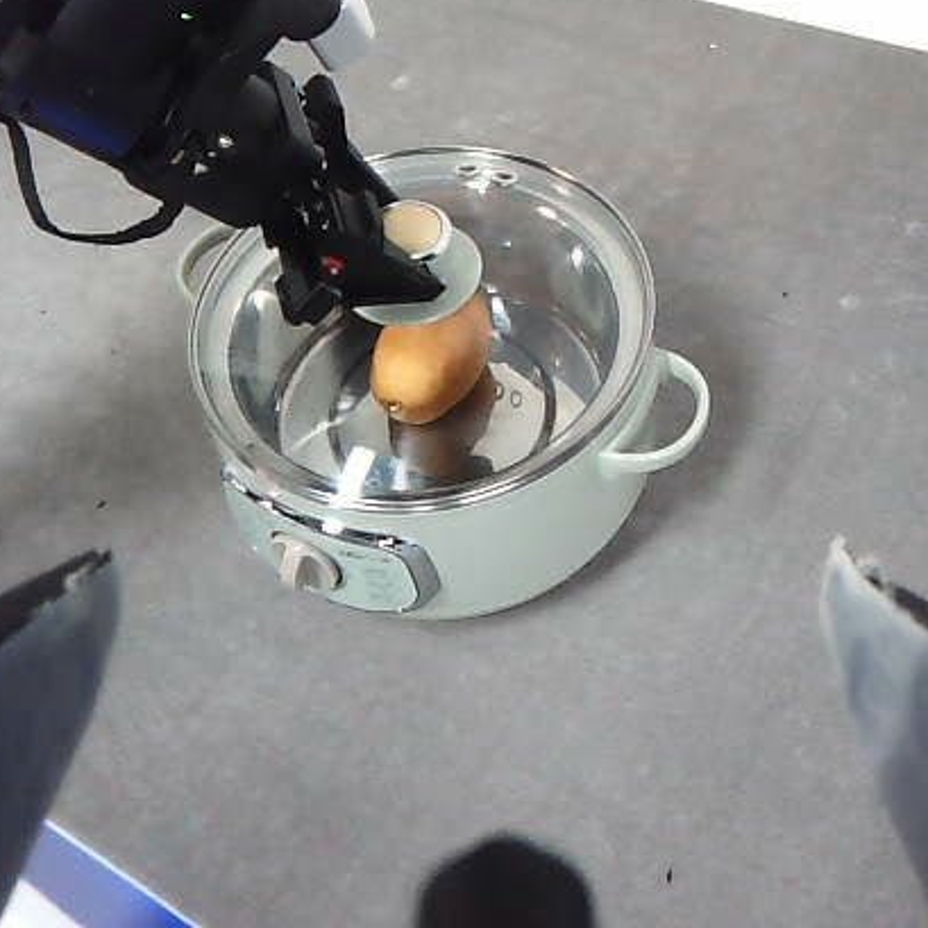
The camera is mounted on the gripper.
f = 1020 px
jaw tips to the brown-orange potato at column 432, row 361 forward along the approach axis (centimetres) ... 39.7
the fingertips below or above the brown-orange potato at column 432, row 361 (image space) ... below
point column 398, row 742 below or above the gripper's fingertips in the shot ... below
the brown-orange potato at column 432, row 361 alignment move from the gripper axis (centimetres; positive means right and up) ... [-3.1, -11.6]
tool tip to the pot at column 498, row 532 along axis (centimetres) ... 30.6
